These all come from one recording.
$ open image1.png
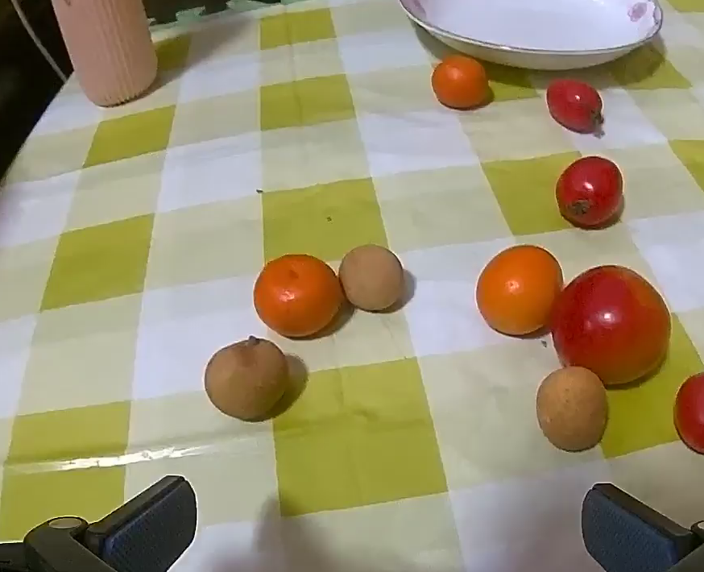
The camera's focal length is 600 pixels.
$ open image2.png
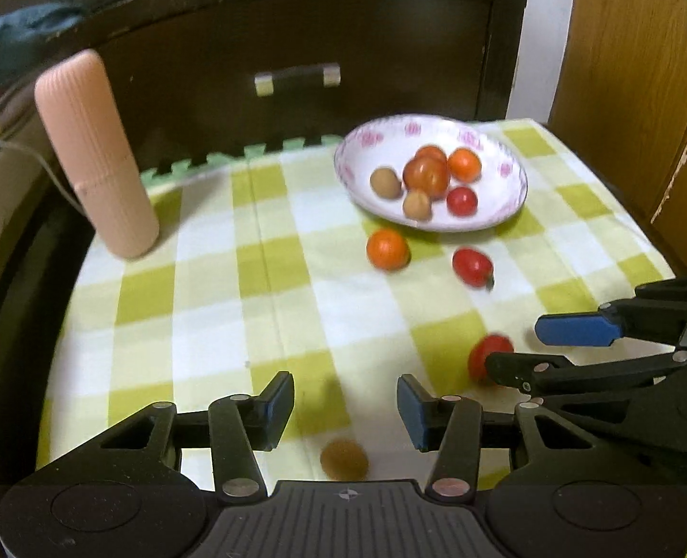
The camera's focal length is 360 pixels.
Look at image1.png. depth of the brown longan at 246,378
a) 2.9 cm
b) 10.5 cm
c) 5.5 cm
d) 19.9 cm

d) 19.9 cm

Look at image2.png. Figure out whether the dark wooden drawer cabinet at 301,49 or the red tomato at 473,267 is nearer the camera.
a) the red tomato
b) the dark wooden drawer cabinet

a) the red tomato

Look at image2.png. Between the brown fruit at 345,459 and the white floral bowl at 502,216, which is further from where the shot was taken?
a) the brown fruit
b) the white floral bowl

b) the white floral bowl

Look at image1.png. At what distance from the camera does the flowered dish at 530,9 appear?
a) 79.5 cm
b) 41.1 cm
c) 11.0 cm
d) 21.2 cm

b) 41.1 cm

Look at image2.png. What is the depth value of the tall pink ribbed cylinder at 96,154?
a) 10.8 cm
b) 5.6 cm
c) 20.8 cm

c) 20.8 cm

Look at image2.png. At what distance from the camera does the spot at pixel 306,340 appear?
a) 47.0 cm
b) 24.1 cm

b) 24.1 cm

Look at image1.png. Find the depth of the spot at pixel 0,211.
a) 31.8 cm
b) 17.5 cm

a) 31.8 cm

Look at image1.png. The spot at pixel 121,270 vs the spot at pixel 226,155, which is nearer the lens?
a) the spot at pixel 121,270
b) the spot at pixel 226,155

a) the spot at pixel 121,270

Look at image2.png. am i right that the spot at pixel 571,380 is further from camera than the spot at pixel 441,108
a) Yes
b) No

b) No

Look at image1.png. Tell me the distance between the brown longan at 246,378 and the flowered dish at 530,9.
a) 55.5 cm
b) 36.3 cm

b) 36.3 cm

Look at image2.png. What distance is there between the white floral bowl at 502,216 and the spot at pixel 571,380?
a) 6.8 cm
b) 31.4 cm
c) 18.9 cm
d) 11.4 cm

c) 18.9 cm

